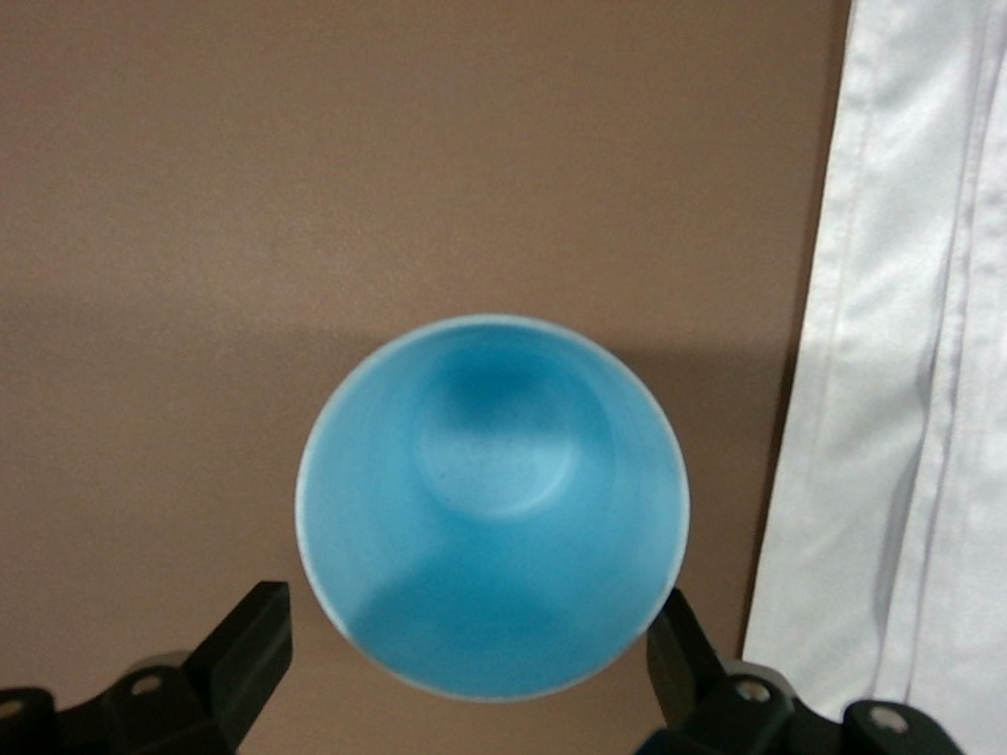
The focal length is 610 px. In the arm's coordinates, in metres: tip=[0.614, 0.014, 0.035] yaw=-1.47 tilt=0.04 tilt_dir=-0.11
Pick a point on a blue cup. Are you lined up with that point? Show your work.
Blue cup: at (494, 491)
Going straight down, the gripper lands at: (470, 614)
Offset right in the image ≈ 0.006 m
Offset up in the image ≈ 0.026 m
Image right, in the arm's axes = (cos(yaw), sin(yaw)) = (cos(-1.47), sin(-1.47)) = (0.101, -0.995)
Image up, in the arm's axes = (-sin(yaw), cos(yaw)) = (0.995, 0.101)
Move = offset right × image right + offset up × image up = 0.006 × (0.101, -0.995) + 0.026 × (0.995, 0.101) = (0.026, -0.003) m
Target = tip + move = (0.614, 0.014) + (0.026, -0.003) = (0.640, 0.011) m
Length of the move = √(0.026² + (-0.003)²) = 0.026 m
Lined up (within 0.02 m)? 0.026 ≥ 0.02, so no
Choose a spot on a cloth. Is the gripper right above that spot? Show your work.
Cloth: at (878, 601)
Going straight down, the gripper lands at: (470, 614)
Offset right in the image ≈ 0.134 m
Offset up in the image ≈ -0.015 m, ignoring height (the point only appears above the landing spot because of the viewpoint)
Image right, in the arm's axes = (cos(yaw), sin(yaw)) = (cos(-1.47), sin(-1.47)) = (0.101, -0.995)
Image up, in the arm's axes = (-sin(yaw), cos(yaw)) = (0.995, 0.101)
Move = offset right × image right + offset up × image up = 0.134 × (0.101, -0.995) + (-0.015) × (0.995, 0.101) = (-0.001, -0.135) m
Target = tip + move = (0.614, 0.014) + (-0.001, -0.135) = (0.613, -0.121) m
Length of the move = √((-0.001)² + (-0.135)²) = 0.135 m
Lined up (within 0.02 m)? 0.135 ≥ 0.02, so no
